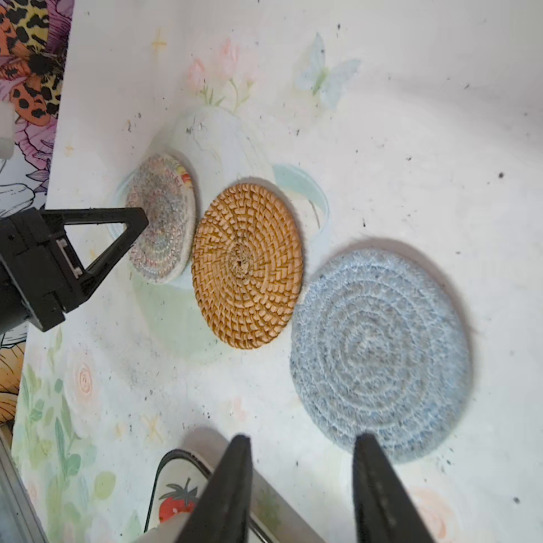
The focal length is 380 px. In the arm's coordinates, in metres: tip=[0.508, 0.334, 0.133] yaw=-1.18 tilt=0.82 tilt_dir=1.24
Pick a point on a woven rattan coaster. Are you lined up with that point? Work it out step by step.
Woven rattan coaster: at (246, 246)
Spot straight below the gripper: (438, 359)
Error right in the image ≈ -0.131 m
Error up in the image ≈ 0.052 m
Image right, in the arm's axes = (cos(yaw), sin(yaw)) = (cos(-1.18), sin(-1.18)) = (0.381, -0.925)
Image up, in the arm's axes = (-sin(yaw), cos(yaw)) = (0.925, 0.381)
Move = error right × image right + error up × image up = -0.131 × (0.381, -0.925) + 0.052 × (0.925, 0.381) = (-0.002, 0.141) m
New position = tip + move = (0.508, 0.334) + (-0.002, 0.141) = (0.506, 0.475) m
Distance to move = √((-0.002)² + 0.141²) = 0.141 m
Lined up (within 0.02 m)? 0.141 ≥ 0.02, so no
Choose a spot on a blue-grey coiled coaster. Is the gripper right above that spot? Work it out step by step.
Blue-grey coiled coaster: at (381, 347)
Spot straight below the gripper: (438, 359)
Error right in the image ≈ -0.030 m
Error up in the image ≈ 0.000 m
Image right, in the arm's axes = (cos(yaw), sin(yaw)) = (cos(-1.18), sin(-1.18)) = (0.381, -0.925)
Image up, in the arm's axes = (-sin(yaw), cos(yaw)) = (0.925, 0.381)
Move = error right × image right + error up × image up = -0.030 × (0.381, -0.925) + 0.000 × (0.925, 0.381) = (-0.011, 0.028) m
New position = tip + move = (0.508, 0.334) + (-0.011, 0.028) = (0.497, 0.362) m
Distance to move = √((-0.011)² + 0.028²) = 0.030 m
Lined up (within 0.02 m)? 0.030 ≥ 0.02, so no
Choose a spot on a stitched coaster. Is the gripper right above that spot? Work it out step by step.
Stitched coaster: at (160, 185)
Spot straight below the gripper: (438, 359)
Error right in the image ≈ -0.232 m
Error up in the image ≈ 0.101 m
Image right, in the arm's axes = (cos(yaw), sin(yaw)) = (cos(-1.18), sin(-1.18)) = (0.381, -0.925)
Image up, in the arm's axes = (-sin(yaw), cos(yaw)) = (0.925, 0.381)
Move = error right × image right + error up × image up = -0.232 × (0.381, -0.925) + 0.101 × (0.925, 0.381) = (0.005, 0.253) m
New position = tip + move = (0.508, 0.334) + (0.005, 0.253) = (0.513, 0.587) m
Distance to move = √(0.005² + 0.253²) = 0.253 m
Lined up (within 0.02 m)? 0.253 ≥ 0.02, so no
